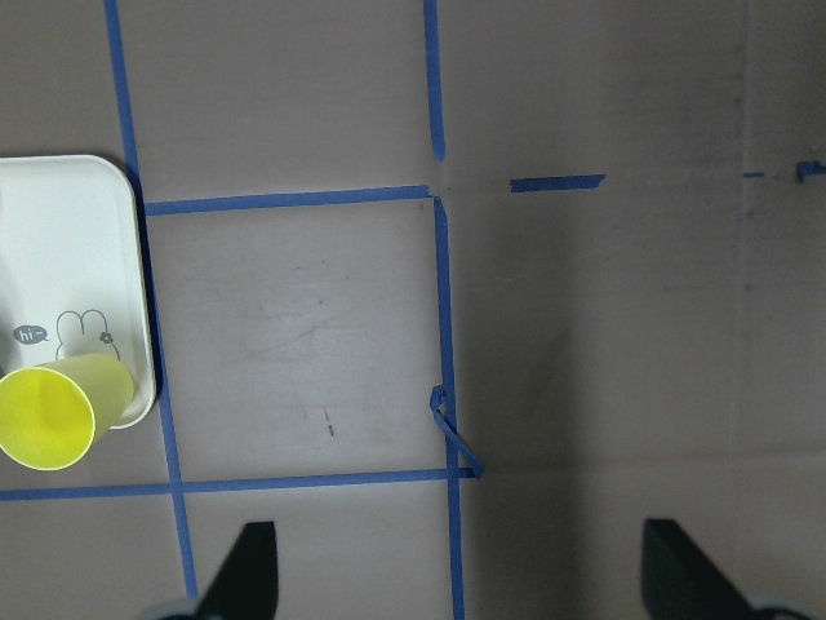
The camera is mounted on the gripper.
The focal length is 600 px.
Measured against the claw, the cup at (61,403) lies left.
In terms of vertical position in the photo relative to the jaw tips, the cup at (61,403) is further up.
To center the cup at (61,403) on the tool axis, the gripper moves 298 mm left and 49 mm down.
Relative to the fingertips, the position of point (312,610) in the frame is lower.
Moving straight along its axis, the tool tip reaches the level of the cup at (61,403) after 315 mm.
